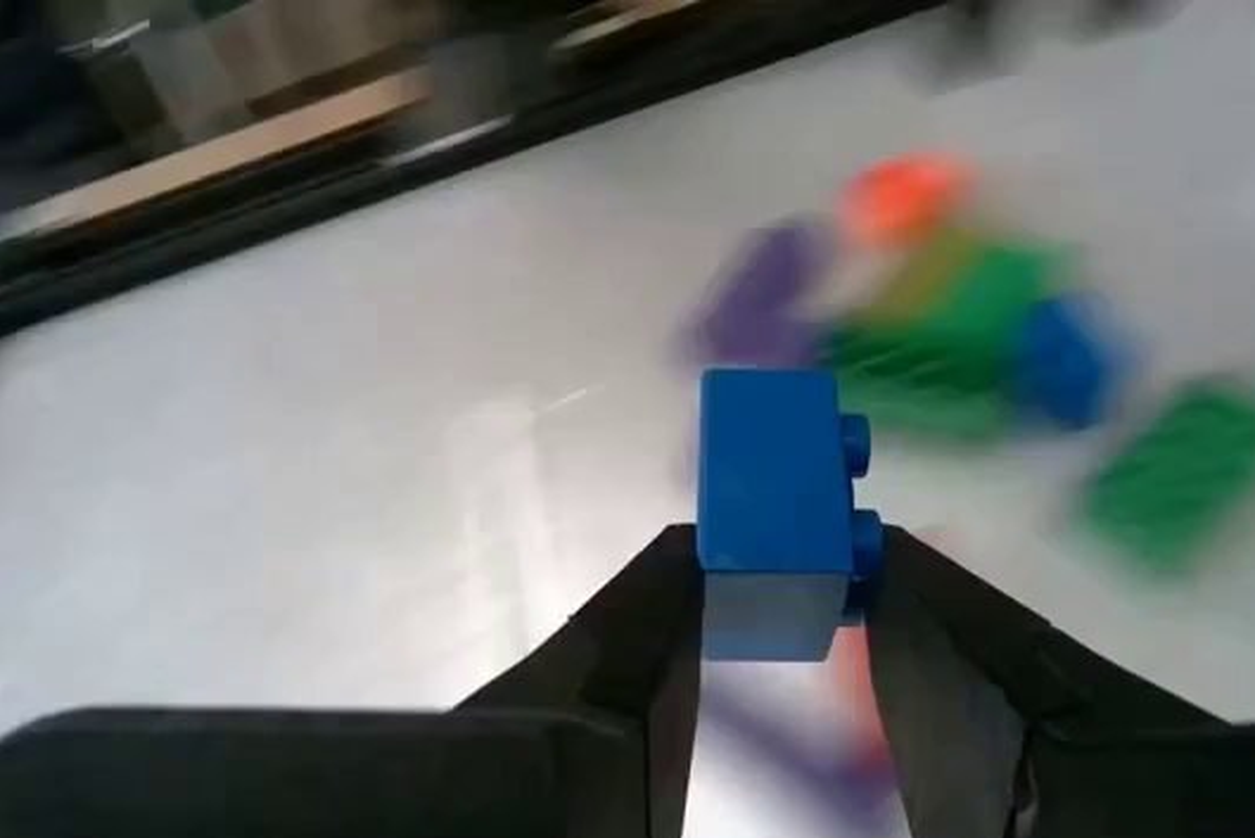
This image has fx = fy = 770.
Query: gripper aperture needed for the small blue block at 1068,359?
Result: 31 mm
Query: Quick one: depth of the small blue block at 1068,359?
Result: 235 mm
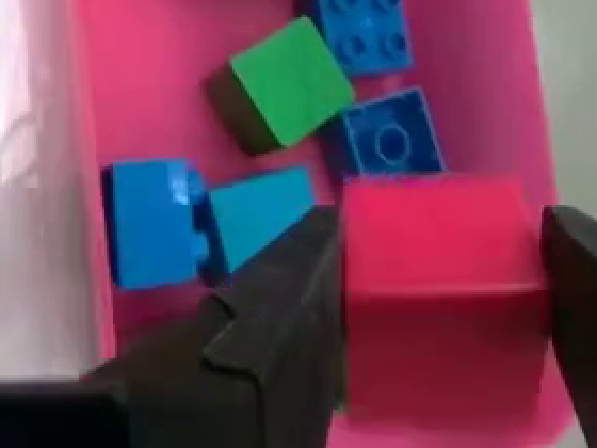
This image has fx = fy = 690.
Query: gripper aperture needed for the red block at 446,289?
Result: 28 mm
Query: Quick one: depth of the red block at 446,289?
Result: 94 mm
